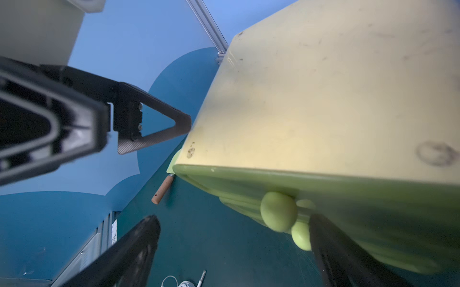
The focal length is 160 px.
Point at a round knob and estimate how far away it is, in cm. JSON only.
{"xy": [278, 207], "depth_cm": 10.4}
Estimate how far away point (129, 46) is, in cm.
46.4
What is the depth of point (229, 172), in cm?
11.0
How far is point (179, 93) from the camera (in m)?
0.582
